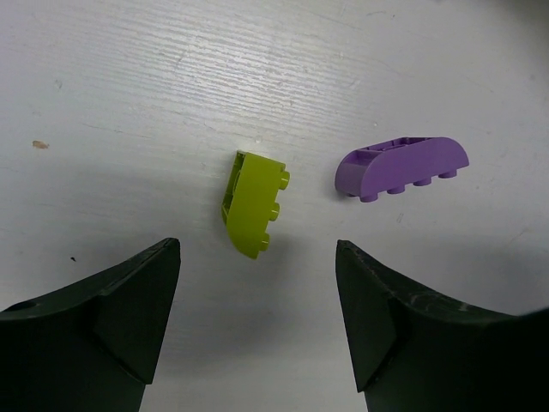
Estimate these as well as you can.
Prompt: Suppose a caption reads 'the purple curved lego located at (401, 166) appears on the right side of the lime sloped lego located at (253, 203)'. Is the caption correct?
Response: Yes

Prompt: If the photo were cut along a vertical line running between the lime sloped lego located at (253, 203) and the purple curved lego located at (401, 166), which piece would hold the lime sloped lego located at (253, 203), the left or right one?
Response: Left

